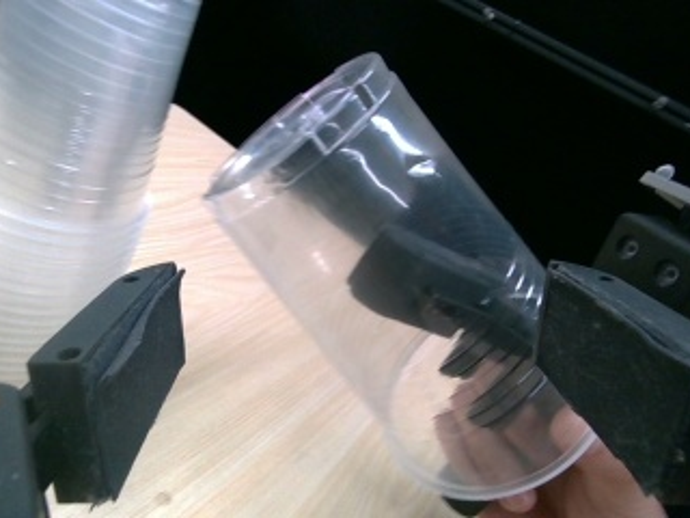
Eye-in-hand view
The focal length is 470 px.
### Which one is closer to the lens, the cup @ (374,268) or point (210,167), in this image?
The cup @ (374,268) is closest.

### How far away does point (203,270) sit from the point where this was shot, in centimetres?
It's 34.3 centimetres away.

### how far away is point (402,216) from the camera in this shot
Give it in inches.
I'd say 4.6 inches.

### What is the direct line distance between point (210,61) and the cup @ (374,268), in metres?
My estimate is 1.206 metres.

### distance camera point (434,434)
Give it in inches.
Point (434,434) sits about 5.3 inches away.

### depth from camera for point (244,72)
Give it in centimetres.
Somewhere near 111.3 centimetres.

